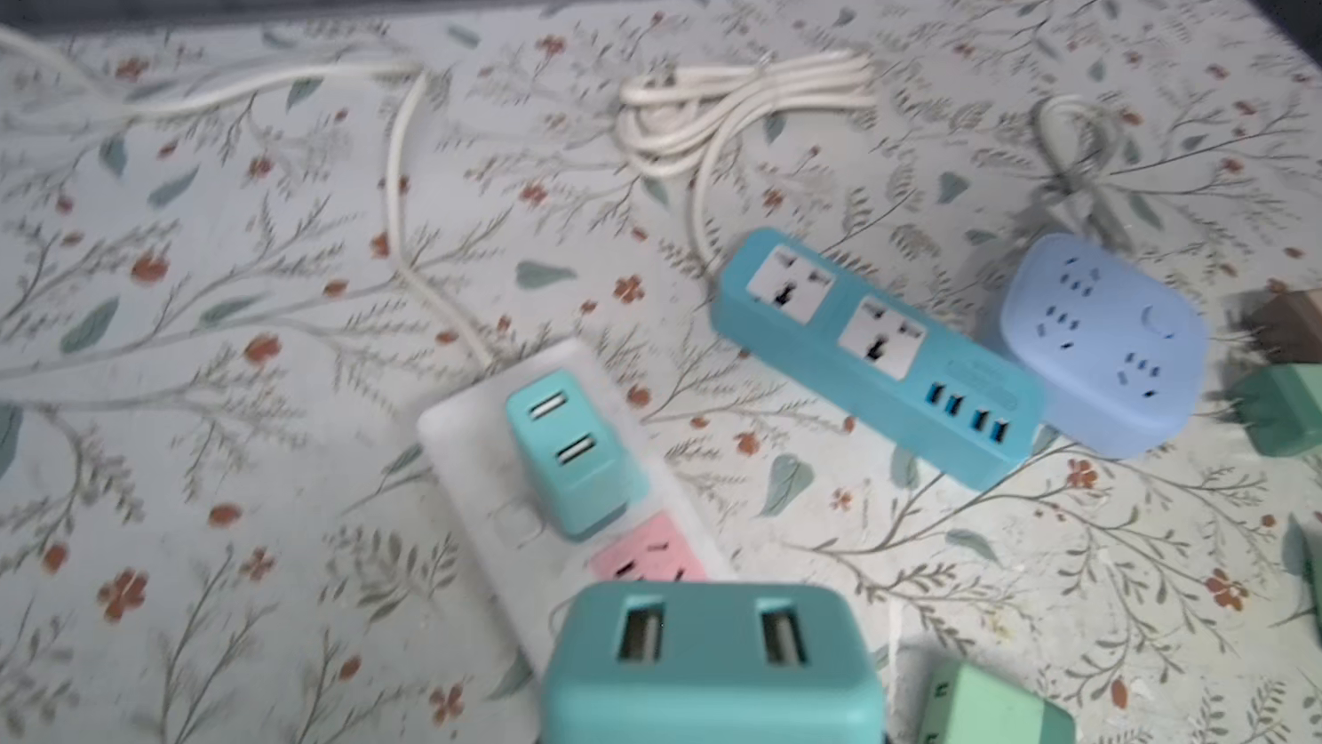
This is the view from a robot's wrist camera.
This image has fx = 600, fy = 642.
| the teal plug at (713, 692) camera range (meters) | 0.067 |
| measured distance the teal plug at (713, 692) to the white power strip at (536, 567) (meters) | 0.164 |
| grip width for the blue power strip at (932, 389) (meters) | 0.056 |
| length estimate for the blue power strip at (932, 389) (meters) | 0.158 |
